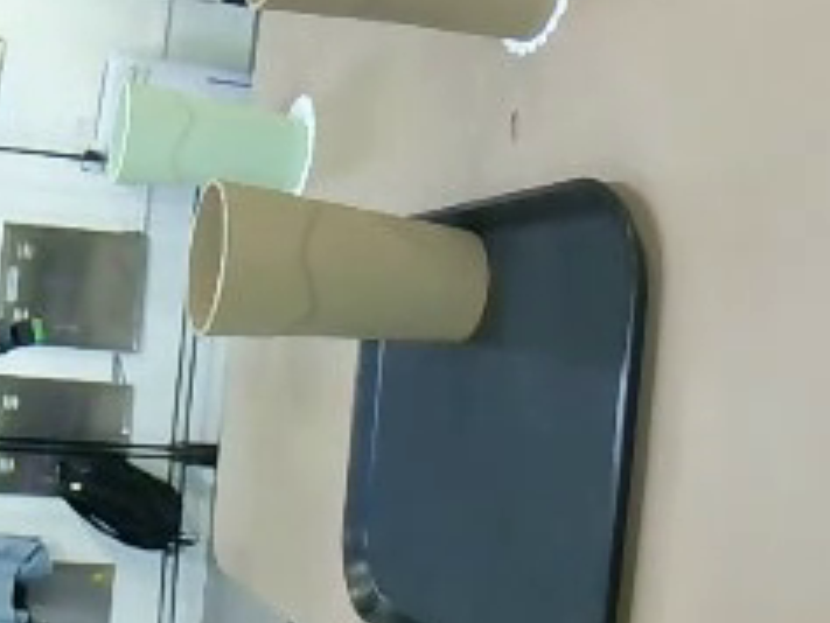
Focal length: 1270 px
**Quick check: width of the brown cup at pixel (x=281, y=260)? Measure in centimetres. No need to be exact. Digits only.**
7

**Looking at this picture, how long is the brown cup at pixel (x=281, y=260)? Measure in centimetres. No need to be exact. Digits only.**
17

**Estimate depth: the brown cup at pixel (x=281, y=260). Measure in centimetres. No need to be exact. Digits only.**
65

